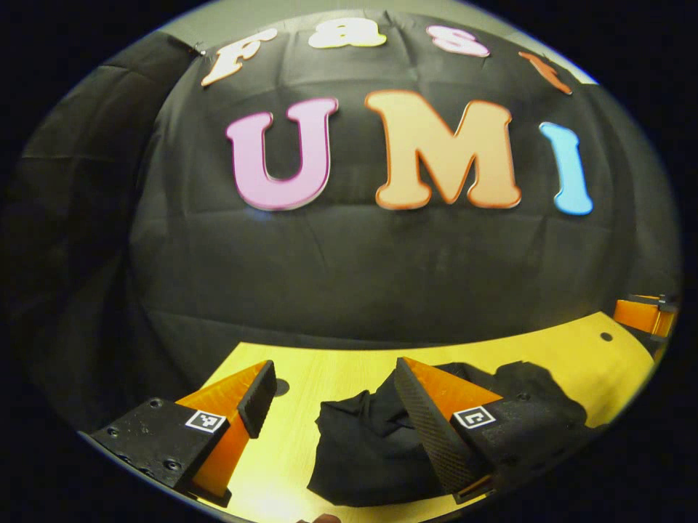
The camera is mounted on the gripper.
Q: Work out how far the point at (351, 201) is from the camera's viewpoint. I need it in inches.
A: 17.3 inches
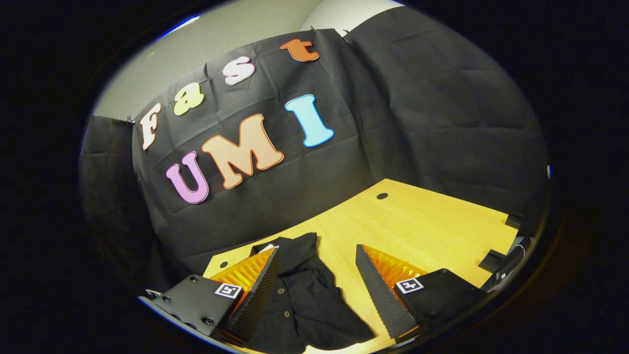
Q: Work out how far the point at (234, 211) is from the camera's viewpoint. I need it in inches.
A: 30.7 inches
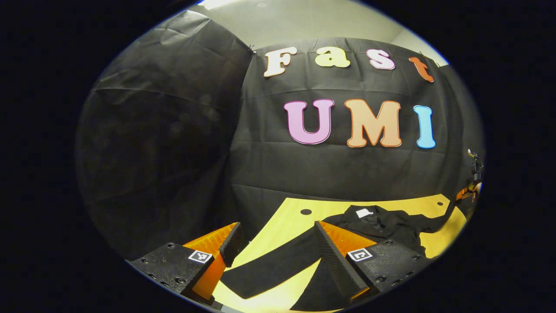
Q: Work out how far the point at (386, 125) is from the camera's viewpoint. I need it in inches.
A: 21.0 inches
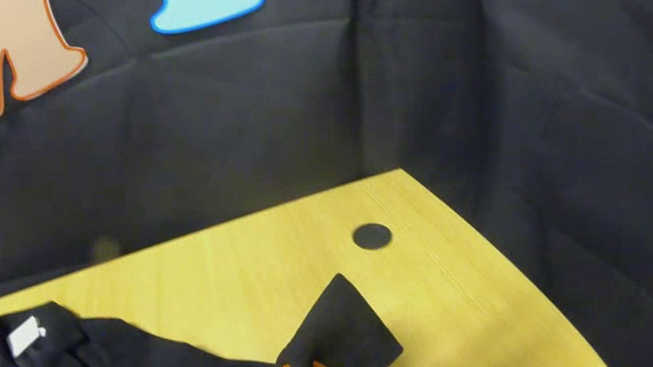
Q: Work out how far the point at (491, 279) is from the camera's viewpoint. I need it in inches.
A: 13.1 inches
